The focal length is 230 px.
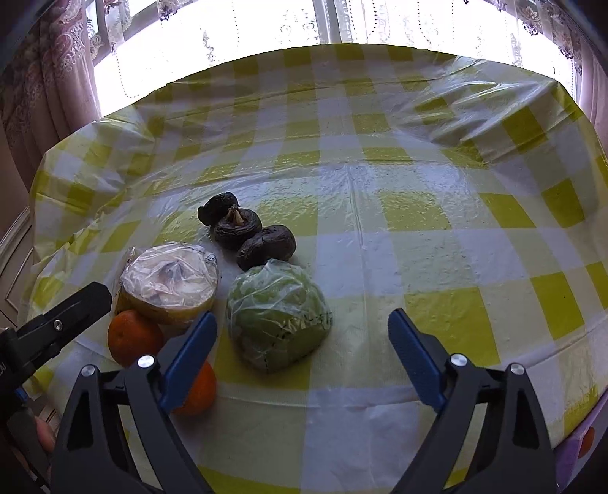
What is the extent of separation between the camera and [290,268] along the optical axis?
0.131m

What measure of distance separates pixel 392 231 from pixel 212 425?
0.179 meters

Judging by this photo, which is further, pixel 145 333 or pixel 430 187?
pixel 430 187

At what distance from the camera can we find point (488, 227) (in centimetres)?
15.8

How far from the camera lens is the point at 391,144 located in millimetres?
283

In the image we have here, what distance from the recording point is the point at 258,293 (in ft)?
0.370

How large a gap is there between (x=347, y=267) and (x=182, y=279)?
0.348 ft

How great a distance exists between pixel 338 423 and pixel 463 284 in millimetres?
116

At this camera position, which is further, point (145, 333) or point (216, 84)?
point (216, 84)

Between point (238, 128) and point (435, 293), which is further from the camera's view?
point (238, 128)

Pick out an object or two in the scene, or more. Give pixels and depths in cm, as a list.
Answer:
- yellow-and-white cloth (418,171): 22.9 cm
- green wrapped fruit (277,317): 10.6 cm

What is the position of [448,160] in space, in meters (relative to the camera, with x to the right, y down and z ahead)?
(0.185, -0.114, 0.240)

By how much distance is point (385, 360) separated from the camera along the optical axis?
0.358 ft

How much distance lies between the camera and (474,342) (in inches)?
4.01

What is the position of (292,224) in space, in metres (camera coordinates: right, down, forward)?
(-0.009, -0.022, 0.195)

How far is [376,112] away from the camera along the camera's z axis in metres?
0.338

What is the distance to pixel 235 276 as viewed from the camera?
0.165m

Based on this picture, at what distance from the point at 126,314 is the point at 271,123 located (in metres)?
0.380
